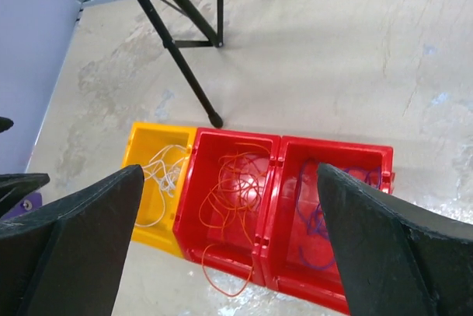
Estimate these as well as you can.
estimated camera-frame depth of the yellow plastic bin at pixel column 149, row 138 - 0.49 m.
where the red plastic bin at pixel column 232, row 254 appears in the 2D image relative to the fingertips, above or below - Below.
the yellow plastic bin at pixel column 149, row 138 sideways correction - Left by 0.13 m.
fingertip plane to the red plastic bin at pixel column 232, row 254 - 0.05 m.
